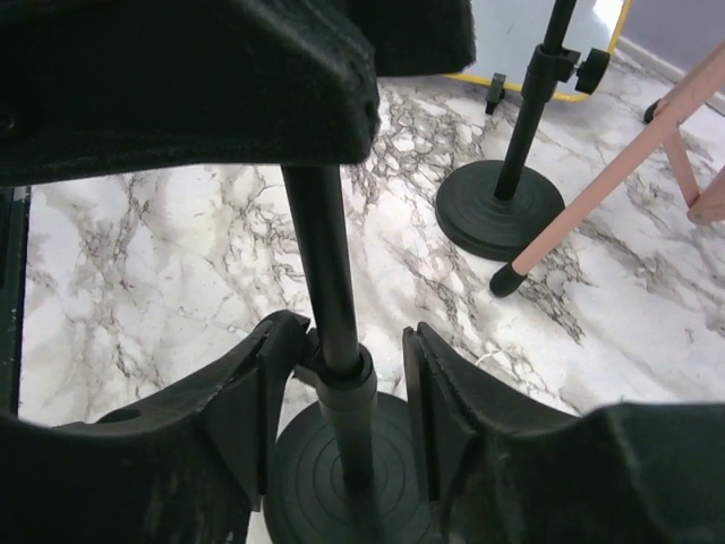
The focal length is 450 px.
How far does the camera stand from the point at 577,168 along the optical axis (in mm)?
432

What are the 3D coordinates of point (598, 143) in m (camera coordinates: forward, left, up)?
(0.455, -0.240, 0.136)

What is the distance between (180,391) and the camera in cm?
8.8

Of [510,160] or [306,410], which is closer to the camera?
[306,410]

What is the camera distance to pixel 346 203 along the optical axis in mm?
406

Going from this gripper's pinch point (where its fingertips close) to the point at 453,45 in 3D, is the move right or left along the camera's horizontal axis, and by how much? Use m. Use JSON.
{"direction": "right", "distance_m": 0.020}

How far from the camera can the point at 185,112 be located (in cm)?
6.5

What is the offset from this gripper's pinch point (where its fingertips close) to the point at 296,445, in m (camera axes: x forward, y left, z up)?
(0.114, 0.036, -0.082)

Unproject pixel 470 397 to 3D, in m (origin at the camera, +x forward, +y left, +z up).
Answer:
(0.083, -0.020, -0.023)

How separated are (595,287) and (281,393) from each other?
29.1 cm

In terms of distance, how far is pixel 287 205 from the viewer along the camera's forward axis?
40.5 centimetres

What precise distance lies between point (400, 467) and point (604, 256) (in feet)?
0.802

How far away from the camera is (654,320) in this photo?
1.077 ft

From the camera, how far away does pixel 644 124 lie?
1.557 ft

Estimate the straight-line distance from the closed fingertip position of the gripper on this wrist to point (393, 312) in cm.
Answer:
18.9

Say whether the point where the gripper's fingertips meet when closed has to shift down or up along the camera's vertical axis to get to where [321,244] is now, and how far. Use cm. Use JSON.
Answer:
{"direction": "up", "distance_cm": 2.6}

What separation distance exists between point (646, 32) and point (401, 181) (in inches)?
16.98

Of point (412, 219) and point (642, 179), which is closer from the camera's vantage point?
point (412, 219)

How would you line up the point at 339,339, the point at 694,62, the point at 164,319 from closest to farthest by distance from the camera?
1. the point at 339,339
2. the point at 164,319
3. the point at 694,62

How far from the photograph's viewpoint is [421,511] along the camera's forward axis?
9.48 inches

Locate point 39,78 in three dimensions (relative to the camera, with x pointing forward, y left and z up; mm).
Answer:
(70, 52, 31)

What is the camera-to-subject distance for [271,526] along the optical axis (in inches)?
9.36

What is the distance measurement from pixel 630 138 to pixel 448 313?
302 mm

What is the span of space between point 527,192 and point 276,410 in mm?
318

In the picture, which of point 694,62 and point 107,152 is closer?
point 107,152

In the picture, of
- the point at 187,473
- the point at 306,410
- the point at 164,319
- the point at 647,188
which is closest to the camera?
the point at 187,473

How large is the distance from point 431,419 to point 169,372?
0.260 metres
